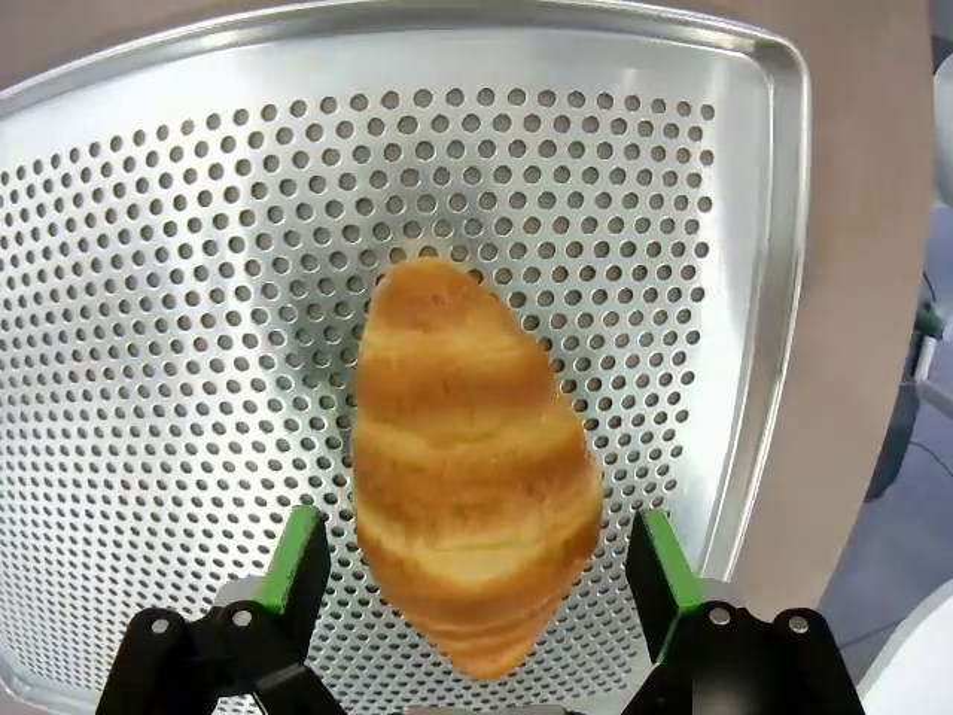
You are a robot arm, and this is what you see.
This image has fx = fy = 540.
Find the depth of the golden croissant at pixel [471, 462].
I'd say 12.0 cm.
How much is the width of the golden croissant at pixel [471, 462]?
Roughly 6.3 cm.
